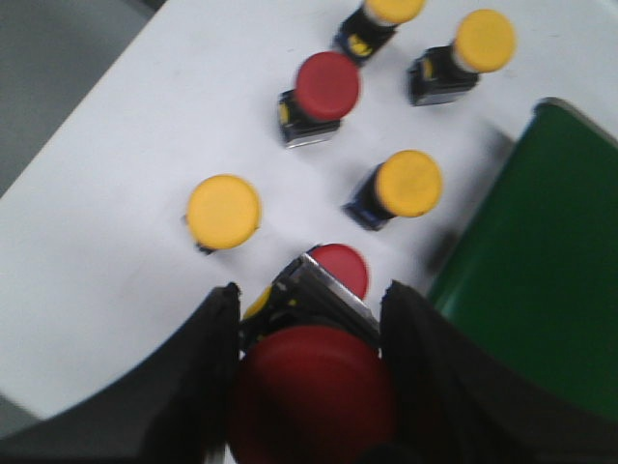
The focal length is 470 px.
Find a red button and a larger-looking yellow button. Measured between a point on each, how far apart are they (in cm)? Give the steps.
Red button: at (326, 89), depth ≈ 26.1 cm
Larger-looking yellow button: at (486, 41), depth ≈ 28.1 cm
Gap in the image plane ≈ 10.0 cm
Depth gap = 28.1 - 26.1 = 2.0 cm
Straight-line distance = √(gap in the image plane² + depth gap²) = √(10.0² + 2.0²) = 10.2 cm
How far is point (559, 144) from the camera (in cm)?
28.8
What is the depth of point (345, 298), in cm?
14.5
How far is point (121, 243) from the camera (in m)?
0.30
